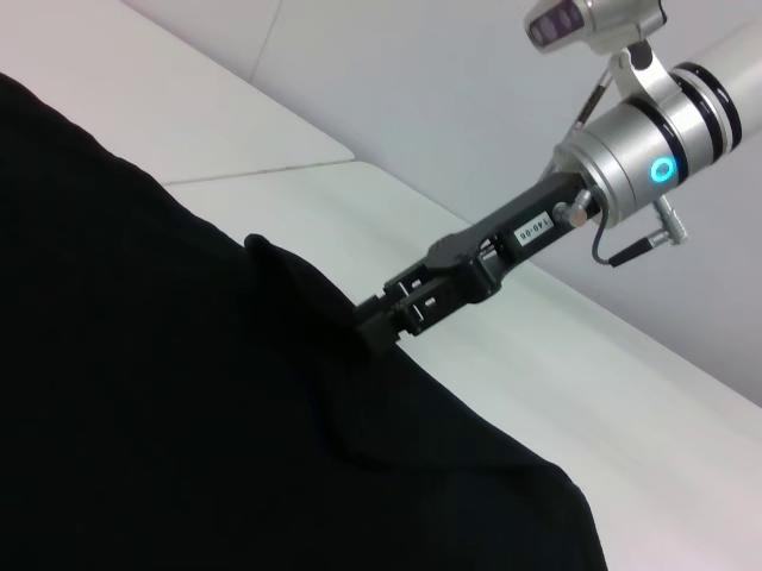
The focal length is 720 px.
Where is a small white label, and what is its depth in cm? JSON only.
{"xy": [538, 225], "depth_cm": 40.5}
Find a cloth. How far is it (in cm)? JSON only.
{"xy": [203, 416], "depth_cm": 34.7}
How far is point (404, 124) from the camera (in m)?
0.868
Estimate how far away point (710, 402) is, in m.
0.701
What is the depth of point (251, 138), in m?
0.744
